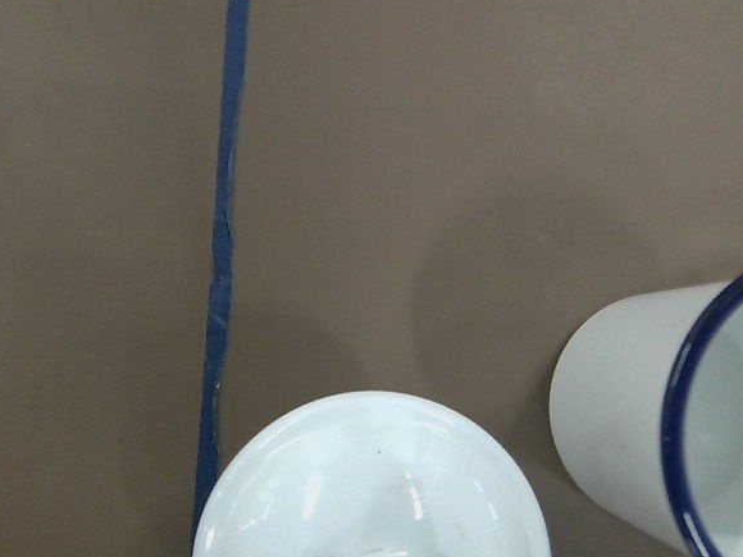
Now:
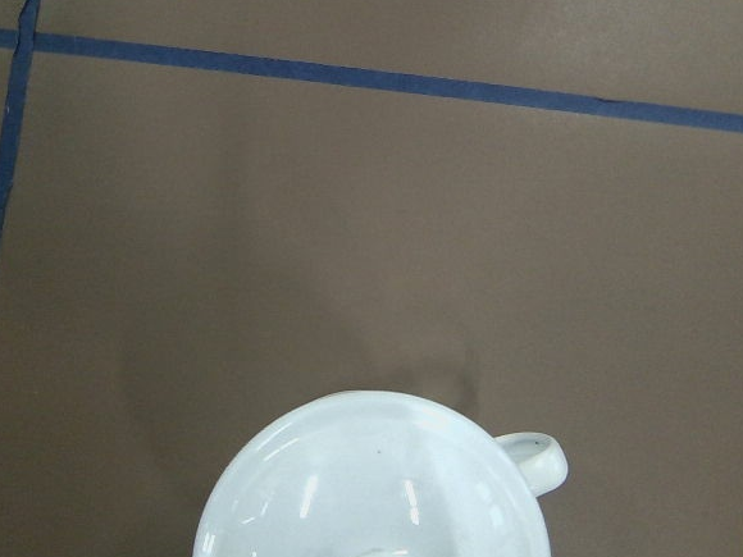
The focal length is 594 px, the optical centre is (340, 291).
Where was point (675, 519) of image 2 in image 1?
out of view
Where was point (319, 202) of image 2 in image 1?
[603, 57]
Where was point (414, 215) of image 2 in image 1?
[713, 68]
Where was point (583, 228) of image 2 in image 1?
out of view
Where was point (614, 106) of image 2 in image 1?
out of view
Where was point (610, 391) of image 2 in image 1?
out of view
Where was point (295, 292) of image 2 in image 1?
[585, 164]
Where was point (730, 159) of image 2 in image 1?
out of view
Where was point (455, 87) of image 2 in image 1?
out of view
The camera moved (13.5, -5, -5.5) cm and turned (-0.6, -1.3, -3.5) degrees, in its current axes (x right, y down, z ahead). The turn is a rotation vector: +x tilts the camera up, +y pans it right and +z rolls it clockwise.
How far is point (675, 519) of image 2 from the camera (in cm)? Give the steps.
In image 1: out of view, so can't triangulate
Depth by eye ≈ 30.3 cm
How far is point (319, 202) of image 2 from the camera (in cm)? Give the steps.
In image 1: (603, 57)
Lens distortion: small
Without the rotation = (603, 57) rotated by (0.6, 1.3, 3.5) degrees = (635, 64)
Disparity in x = 635 − 319 = 316 px
Pixels from centre = 635 − 340 = 295 px
Depth = (focal length × move right − pixels from centre × move ahead) ÷ disparity = (594 × 13.5 − 295 × (-5.5)) ÷ 316 = (8019 − (-1622.5)) ÷ 316 = 9641.5 ÷ 316 = 30.5 cm
